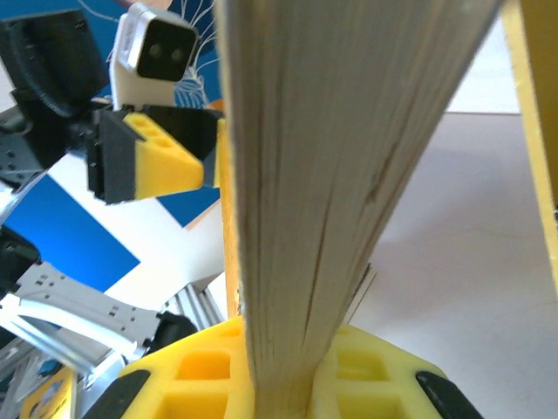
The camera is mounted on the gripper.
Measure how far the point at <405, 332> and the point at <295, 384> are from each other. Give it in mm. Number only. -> 458
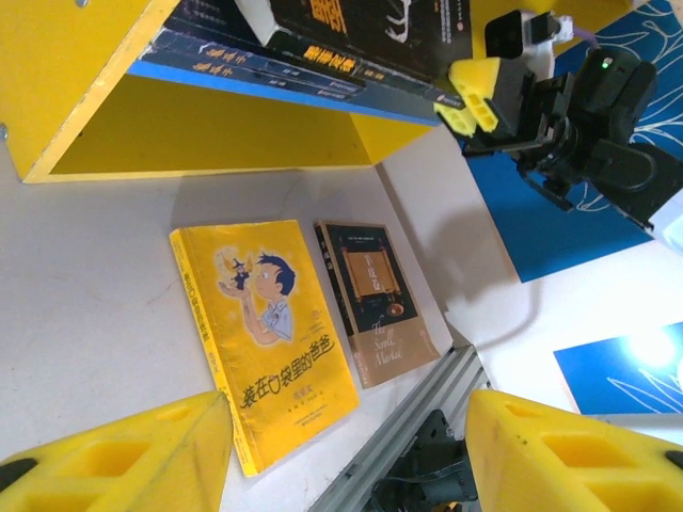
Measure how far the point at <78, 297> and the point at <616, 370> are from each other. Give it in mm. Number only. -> 730
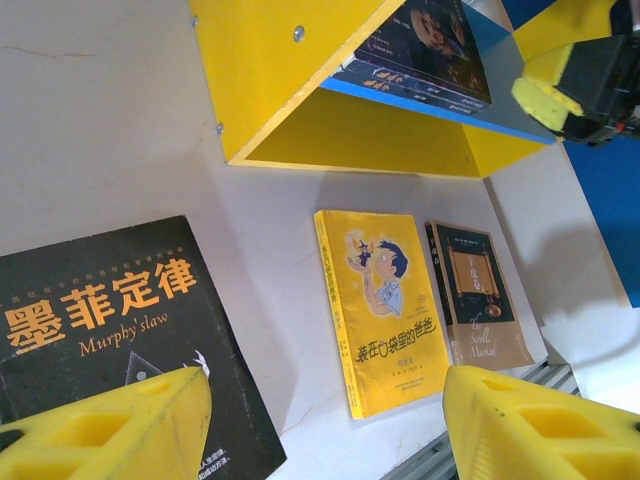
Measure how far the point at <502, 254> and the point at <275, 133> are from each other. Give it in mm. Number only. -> 469
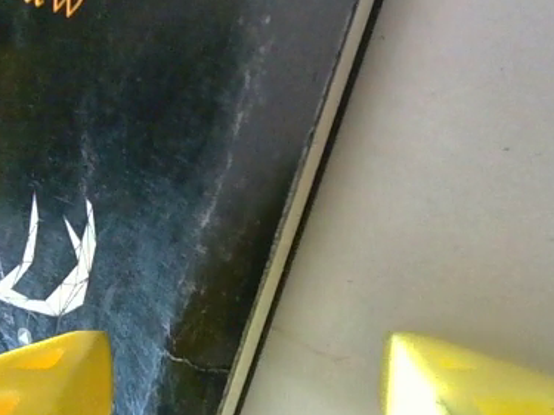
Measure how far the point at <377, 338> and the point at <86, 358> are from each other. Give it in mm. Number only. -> 48
